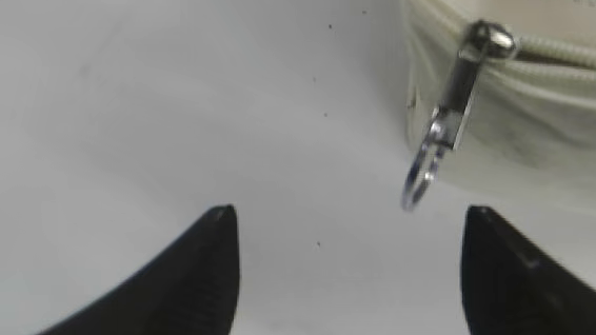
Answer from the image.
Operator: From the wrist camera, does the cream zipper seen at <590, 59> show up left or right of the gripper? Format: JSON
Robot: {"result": "right"}
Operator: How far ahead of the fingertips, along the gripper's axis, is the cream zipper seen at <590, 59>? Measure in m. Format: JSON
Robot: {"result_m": 0.012}
